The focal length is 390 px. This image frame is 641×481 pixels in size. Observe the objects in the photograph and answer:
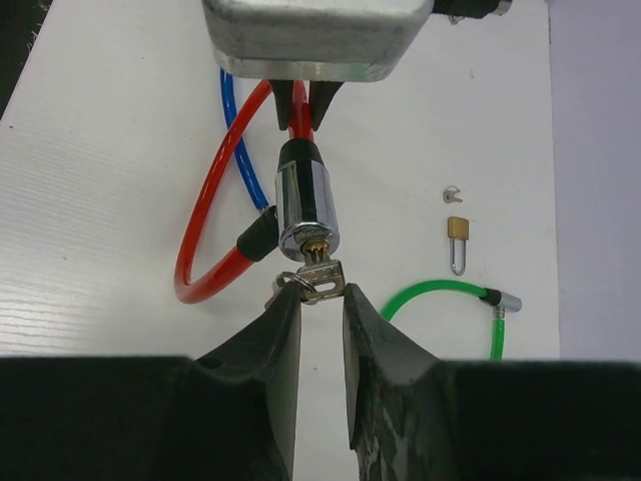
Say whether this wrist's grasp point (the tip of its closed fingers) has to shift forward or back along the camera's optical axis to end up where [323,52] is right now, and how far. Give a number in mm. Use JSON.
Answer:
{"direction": "back", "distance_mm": 75}

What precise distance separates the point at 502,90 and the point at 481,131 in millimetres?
106

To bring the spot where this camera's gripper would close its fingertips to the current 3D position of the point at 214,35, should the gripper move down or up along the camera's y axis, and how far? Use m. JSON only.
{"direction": "up", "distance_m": 0.057}

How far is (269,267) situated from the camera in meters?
0.37

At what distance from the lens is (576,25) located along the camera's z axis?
69.1 cm

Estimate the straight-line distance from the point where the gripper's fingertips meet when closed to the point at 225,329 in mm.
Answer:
217

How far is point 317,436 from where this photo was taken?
36.5 cm

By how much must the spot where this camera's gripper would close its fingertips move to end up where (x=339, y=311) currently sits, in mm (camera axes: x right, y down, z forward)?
(16, 49, 251)

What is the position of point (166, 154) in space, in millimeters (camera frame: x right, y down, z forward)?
(-139, -80, 344)

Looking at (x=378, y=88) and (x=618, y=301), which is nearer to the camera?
(x=378, y=88)

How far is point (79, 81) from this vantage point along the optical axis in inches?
12.61

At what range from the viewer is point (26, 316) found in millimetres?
275

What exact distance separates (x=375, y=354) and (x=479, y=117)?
583mm

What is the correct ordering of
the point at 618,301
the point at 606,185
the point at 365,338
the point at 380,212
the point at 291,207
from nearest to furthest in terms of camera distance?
the point at 365,338 < the point at 291,207 < the point at 380,212 < the point at 618,301 < the point at 606,185

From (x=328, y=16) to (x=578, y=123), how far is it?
0.73 meters

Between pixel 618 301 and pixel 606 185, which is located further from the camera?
pixel 606 185

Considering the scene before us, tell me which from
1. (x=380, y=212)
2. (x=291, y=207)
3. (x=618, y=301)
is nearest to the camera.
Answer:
(x=291, y=207)

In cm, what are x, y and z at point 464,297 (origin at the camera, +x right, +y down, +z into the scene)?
(17.7, 6.6, 49.4)

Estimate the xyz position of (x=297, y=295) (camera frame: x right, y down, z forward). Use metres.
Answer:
(-0.009, 0.017, 0.132)

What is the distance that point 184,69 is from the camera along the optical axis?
36.8cm

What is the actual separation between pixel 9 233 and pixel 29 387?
12.52 inches

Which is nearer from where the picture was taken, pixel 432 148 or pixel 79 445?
pixel 79 445

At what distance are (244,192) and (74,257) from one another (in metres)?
0.15

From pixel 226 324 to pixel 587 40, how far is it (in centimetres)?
75.4

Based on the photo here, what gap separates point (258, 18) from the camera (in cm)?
6.4

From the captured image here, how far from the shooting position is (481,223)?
53.6cm

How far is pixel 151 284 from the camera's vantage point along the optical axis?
1.046 ft
